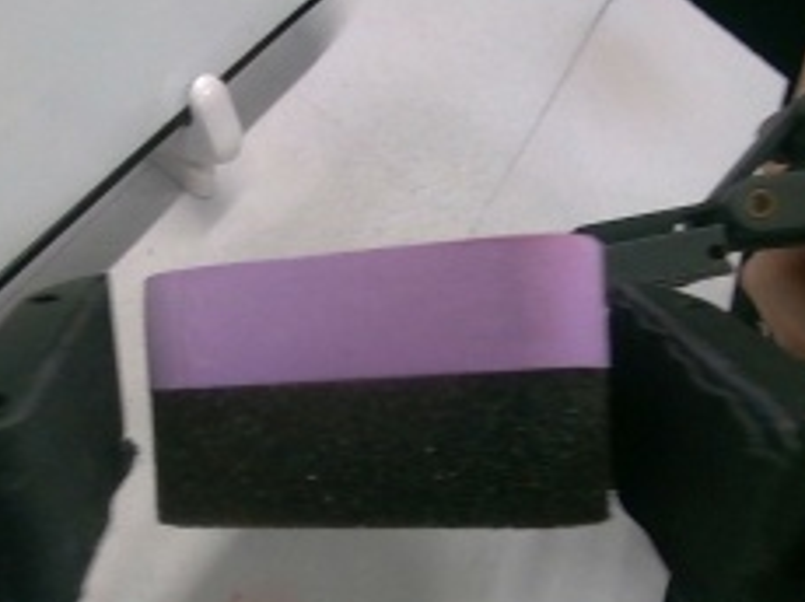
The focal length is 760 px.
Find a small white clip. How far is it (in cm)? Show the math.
Position in the image: (201, 148)
Edge pixels: (187, 127), (236, 154)
Apparent size = √((236 − 187)² + (154 − 127)²) = 56 px
Real size ≈ 1.4 cm
Depth = focal length × real size ÷ apparent size = 760 × 1.4 ÷ 56 = 19.0 cm
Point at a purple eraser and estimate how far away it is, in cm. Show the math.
Position in the image: (477, 306)
Edge pixels: (150, 326), (604, 298)
Apparent size = √((604 − 150)² + (326 − 298)²) = 455 px
Real size ≈ 5.5 cm
Depth = focal length × real size ÷ apparent size = 760 × 5.5 ÷ 455 = 9.2 cm
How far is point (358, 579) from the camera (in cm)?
19.4
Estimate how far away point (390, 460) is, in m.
0.09
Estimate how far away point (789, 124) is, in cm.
13.5
